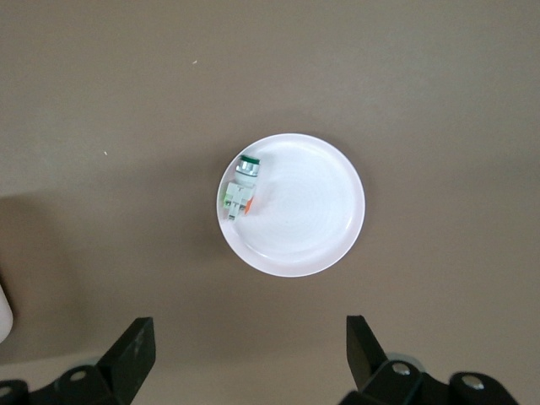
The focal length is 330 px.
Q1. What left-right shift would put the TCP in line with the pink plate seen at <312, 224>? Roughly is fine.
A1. Right by 7 centimetres

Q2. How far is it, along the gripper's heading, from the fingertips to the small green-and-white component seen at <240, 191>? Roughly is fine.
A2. 23 centimetres

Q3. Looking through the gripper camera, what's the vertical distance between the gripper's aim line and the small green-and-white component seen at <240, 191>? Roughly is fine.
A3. Up by 5 centimetres

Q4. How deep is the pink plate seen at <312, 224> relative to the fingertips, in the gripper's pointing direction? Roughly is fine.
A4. 26 centimetres

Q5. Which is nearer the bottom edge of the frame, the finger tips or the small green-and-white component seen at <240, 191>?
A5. The finger tips

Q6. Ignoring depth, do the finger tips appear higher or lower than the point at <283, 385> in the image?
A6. Higher

